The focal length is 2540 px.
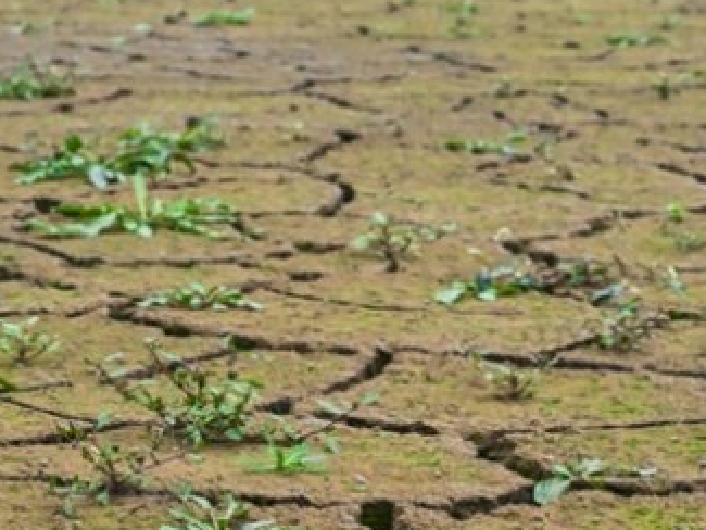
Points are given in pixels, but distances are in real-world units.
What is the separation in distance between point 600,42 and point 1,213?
401cm

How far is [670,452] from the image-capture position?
11.8ft

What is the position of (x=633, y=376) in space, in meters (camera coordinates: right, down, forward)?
(0.44, 0.18, 4.03)

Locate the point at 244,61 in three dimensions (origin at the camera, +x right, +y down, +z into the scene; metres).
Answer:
(-0.36, -0.67, 8.35)

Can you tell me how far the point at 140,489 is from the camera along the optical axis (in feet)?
11.0

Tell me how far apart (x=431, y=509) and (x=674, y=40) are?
6017mm

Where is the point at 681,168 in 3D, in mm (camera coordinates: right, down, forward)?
(795, -234, 6181)

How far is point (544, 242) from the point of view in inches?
203

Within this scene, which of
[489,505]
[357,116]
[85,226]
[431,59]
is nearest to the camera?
[489,505]

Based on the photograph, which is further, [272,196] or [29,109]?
[29,109]

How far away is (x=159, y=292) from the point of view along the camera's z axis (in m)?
4.62

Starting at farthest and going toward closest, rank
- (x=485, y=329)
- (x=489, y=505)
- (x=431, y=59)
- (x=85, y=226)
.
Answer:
1. (x=431, y=59)
2. (x=85, y=226)
3. (x=485, y=329)
4. (x=489, y=505)

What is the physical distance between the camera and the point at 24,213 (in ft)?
17.9

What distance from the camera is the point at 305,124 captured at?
6823 mm

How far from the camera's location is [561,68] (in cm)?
824

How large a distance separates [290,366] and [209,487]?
0.71m

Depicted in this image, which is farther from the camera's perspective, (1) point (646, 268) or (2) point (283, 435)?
(1) point (646, 268)

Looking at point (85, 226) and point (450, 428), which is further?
point (85, 226)

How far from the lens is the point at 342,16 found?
10003 mm

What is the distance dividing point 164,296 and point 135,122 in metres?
2.42

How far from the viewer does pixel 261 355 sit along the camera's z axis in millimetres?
4133

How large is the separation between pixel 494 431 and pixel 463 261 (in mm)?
1258

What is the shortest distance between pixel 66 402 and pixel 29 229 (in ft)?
4.75
